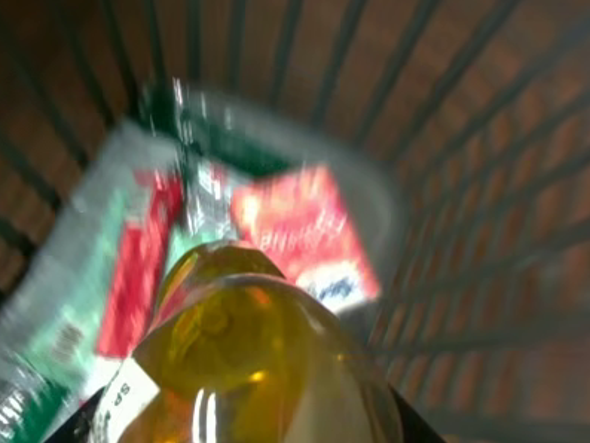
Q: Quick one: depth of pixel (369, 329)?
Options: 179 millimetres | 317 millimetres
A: 317 millimetres
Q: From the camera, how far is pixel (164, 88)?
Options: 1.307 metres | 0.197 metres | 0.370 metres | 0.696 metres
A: 0.370 metres
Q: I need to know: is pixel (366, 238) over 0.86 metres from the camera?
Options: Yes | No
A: No
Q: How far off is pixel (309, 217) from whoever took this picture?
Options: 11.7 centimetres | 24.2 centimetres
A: 24.2 centimetres
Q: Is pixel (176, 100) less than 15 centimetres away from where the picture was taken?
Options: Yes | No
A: No
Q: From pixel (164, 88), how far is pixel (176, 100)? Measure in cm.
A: 1.5 centimetres
